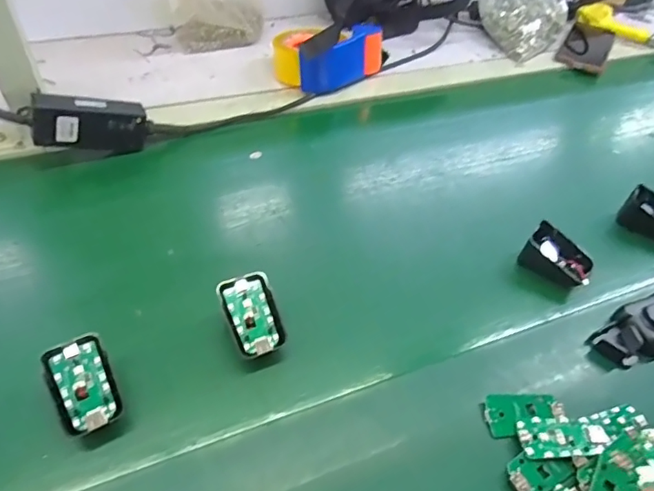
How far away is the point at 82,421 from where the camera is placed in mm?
357

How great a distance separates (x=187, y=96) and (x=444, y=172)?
354mm

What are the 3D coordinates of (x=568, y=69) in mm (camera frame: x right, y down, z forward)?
(402, -294, 830)

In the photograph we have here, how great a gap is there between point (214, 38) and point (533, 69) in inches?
20.38

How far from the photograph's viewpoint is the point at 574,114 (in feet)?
2.800

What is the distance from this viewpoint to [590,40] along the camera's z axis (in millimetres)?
1007

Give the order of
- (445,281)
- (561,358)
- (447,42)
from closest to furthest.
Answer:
(561,358) < (445,281) < (447,42)

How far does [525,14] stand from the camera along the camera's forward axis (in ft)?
2.720

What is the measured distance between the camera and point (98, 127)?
551mm

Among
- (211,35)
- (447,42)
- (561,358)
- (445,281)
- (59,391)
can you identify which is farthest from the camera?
(447,42)

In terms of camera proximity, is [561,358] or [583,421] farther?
[561,358]

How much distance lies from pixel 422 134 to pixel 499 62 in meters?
0.182

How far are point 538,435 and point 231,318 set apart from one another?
0.851 feet

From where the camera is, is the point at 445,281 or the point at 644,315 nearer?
the point at 644,315

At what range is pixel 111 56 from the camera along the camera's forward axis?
2.415 feet

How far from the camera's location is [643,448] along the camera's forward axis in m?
0.388

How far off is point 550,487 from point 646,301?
214mm

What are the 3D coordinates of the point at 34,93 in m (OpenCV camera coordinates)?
(-0.313, -0.162, 0.531)

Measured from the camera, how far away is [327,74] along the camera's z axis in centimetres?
71.8

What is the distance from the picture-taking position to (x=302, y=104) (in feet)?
2.260

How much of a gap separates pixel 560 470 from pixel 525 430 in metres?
0.035

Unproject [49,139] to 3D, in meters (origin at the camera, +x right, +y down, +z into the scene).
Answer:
(-0.301, -0.115, 0.540)

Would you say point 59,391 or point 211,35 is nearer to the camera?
point 59,391
